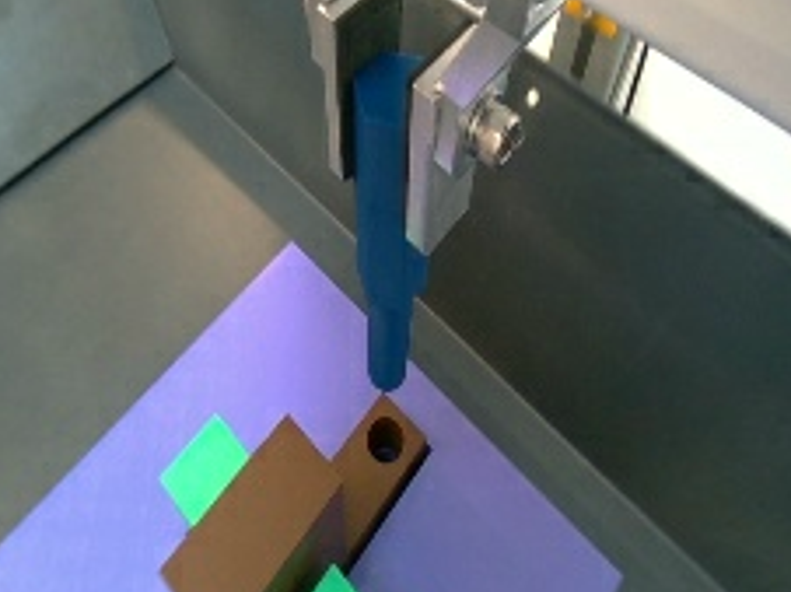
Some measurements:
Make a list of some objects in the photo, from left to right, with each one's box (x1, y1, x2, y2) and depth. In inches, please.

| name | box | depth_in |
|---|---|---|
| green block | [161, 417, 248, 525] | 8.9 |
| brown block | [332, 396, 430, 567] | 11.7 |

